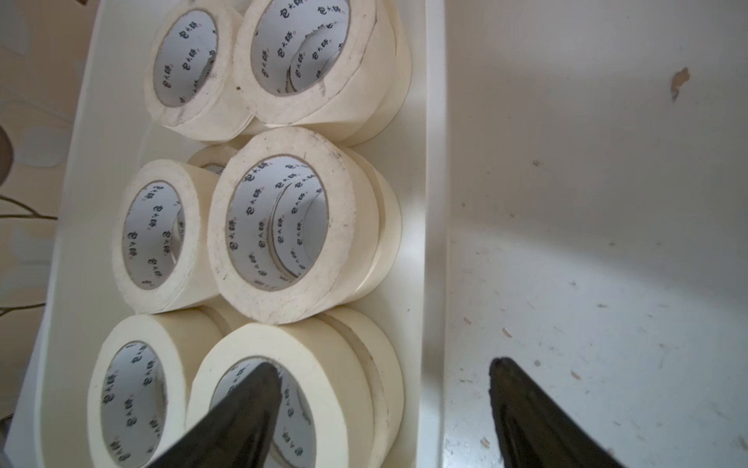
Input: what in-plane offset gets the end effector aligned with the top roll at (315,49) in the wrist cam view
In inches, please.
Output: 2.0 inches to the left; 4.5 inches up.
Input: How much does the wrist need to advance for the fingertips to be even with the top roll at (315,49)? In inches, please.
Output: Around 6.9 inches.
Input: Is 10 inches more than the distance from the fingertips to the cream art tape at (154,348)? Yes or no?
Output: Yes.
